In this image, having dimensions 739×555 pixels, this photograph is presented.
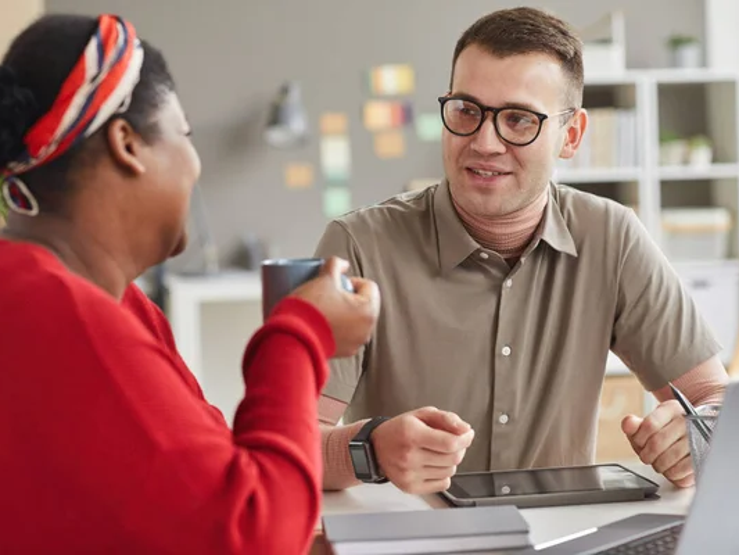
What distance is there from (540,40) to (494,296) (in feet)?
1.42

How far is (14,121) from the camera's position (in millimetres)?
1010

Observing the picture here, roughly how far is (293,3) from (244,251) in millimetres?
1093

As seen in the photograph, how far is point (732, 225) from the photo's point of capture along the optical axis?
4.83 m

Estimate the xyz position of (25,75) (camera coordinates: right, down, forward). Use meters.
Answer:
(-0.31, -0.18, 1.03)

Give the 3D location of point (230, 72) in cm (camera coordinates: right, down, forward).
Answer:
(-60, -88, 487)

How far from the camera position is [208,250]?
189 inches

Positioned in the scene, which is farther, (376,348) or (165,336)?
(376,348)

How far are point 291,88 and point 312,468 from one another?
3.87 metres

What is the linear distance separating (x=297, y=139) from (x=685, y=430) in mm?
3530

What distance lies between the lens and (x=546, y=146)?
6.19 feet

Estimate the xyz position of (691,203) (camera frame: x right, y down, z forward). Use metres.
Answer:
(1.45, -0.34, 5.12)

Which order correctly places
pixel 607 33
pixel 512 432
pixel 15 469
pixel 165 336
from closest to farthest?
pixel 15 469 < pixel 165 336 < pixel 512 432 < pixel 607 33

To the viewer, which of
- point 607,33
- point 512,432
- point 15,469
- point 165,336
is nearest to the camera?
point 15,469

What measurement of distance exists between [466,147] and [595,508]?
0.65 meters

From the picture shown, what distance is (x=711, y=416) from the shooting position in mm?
1385

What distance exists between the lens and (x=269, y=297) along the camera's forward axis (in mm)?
1146

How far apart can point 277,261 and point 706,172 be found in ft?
13.0

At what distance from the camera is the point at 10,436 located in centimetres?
96

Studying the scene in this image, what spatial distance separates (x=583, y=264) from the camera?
1.94 meters

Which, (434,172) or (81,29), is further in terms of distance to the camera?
(434,172)

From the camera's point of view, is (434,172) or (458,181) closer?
(458,181)

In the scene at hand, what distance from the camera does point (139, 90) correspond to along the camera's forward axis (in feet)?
3.49
